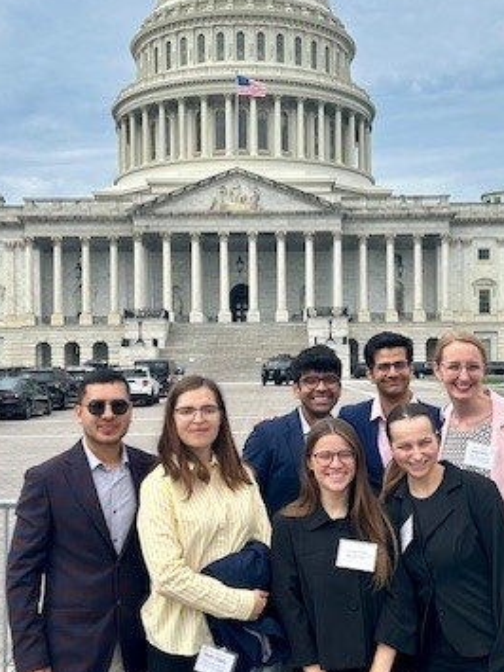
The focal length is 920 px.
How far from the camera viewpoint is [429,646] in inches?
164

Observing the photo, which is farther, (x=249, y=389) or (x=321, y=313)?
(x=321, y=313)

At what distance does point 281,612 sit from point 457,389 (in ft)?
5.26

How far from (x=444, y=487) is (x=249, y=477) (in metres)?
0.92

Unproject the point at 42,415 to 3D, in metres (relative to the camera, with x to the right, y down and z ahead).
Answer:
(-8.40, 3.23, 37.45)

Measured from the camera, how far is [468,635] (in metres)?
4.04

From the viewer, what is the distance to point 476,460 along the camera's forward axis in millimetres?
4746

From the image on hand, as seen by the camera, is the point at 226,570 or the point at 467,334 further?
the point at 467,334

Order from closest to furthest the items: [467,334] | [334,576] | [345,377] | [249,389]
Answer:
[334,576]
[467,334]
[249,389]
[345,377]

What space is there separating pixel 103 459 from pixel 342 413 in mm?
1855

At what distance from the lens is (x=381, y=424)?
5.40 metres

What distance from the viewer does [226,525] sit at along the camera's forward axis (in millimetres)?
4220

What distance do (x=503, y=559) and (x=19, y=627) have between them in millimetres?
2210

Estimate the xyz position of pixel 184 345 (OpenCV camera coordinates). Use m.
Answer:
(-5.38, 0.82, 74.48)

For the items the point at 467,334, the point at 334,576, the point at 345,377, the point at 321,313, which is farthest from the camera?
the point at 321,313

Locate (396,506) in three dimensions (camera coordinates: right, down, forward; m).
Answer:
(0.67, 0.80, 4.24)

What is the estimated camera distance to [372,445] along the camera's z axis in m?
5.31

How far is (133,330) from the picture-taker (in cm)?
7603

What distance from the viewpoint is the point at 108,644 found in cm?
427

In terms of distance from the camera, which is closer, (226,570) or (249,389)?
(226,570)

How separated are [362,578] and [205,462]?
2.93ft

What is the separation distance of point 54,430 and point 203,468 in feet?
84.1

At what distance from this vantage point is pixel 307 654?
4068 mm
